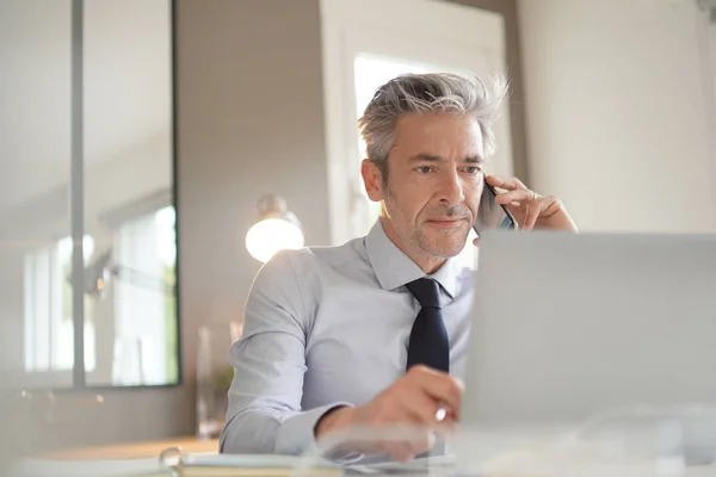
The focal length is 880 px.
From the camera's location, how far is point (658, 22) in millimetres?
3129

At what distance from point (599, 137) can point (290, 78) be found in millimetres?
1246

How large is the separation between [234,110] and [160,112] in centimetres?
28

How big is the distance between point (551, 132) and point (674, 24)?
0.64m

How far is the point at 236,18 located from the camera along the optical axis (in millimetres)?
2775

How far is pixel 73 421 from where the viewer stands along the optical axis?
88.7 inches

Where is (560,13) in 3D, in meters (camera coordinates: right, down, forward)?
(0.80, -0.89, 3.49)

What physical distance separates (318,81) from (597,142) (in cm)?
114

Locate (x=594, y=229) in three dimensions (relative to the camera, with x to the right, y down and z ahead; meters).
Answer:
(0.89, -0.03, 3.29)

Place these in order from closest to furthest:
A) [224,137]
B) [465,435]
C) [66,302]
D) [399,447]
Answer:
[465,435], [399,447], [66,302], [224,137]

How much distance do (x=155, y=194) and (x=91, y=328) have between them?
0.41 metres

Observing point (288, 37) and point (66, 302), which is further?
point (288, 37)

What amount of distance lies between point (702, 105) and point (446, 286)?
1.72 meters

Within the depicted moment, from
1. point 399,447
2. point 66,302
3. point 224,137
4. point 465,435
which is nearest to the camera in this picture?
point 465,435

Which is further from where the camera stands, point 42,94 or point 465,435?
point 42,94

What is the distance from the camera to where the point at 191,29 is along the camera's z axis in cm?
265

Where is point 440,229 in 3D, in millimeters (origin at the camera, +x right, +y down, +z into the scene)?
(156, -17, 1650)

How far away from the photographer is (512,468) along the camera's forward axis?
0.78 meters

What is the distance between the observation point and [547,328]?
0.82 meters

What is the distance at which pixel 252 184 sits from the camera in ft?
8.89

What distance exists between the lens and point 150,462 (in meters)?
1.03

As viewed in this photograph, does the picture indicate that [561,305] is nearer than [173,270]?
Yes

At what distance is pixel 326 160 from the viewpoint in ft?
9.53
